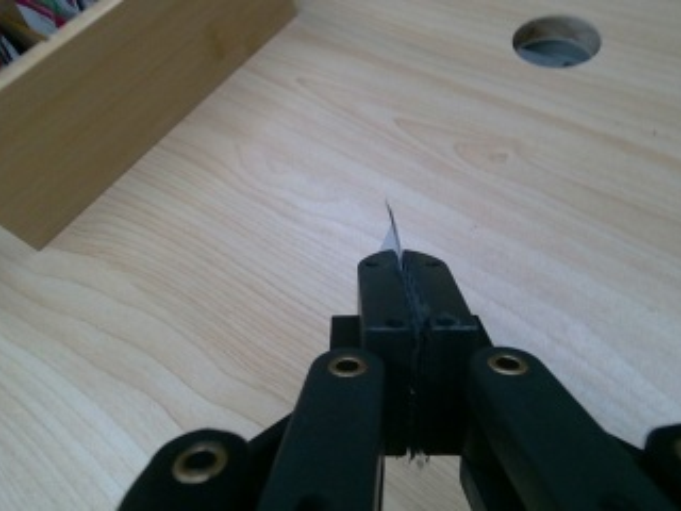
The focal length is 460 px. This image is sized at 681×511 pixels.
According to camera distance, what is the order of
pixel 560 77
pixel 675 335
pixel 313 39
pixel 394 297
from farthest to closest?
pixel 313 39
pixel 560 77
pixel 675 335
pixel 394 297

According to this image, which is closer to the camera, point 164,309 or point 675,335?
point 675,335

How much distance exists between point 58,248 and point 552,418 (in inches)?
10.65

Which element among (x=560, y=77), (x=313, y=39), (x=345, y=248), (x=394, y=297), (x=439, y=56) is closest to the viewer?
(x=394, y=297)

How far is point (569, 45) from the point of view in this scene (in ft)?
0.910

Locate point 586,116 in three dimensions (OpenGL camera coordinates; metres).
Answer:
(0.129, 0.073, -0.237)

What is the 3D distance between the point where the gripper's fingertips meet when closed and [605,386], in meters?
0.113

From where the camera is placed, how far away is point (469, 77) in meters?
0.267

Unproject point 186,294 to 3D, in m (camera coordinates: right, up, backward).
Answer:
(-0.074, -0.019, -0.227)

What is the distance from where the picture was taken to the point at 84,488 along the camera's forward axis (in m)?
0.189

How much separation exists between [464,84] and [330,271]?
0.139 meters

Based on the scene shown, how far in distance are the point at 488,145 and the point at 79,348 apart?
225mm

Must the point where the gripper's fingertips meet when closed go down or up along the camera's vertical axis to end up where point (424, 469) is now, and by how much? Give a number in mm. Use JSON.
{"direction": "down", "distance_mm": 72}

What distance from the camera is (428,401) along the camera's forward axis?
3.20 inches

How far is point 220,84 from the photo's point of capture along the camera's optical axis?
1.001 feet

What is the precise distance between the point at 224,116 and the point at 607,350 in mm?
243

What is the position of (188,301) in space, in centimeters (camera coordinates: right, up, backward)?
(-7.3, -2.2, -22.5)

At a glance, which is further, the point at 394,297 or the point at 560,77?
the point at 560,77

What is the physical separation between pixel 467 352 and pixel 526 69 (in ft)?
0.776

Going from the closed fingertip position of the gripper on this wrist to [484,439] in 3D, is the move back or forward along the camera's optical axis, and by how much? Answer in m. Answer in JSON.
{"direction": "back", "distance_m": 0.042}

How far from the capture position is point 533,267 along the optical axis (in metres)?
0.200

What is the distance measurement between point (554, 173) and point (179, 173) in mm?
203

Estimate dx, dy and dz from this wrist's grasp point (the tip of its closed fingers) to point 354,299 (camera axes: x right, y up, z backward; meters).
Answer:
(-0.007, -0.013, -0.096)

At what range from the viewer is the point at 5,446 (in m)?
0.205

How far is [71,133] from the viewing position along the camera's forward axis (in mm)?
244

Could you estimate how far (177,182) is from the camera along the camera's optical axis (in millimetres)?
267

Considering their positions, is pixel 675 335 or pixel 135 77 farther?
pixel 135 77
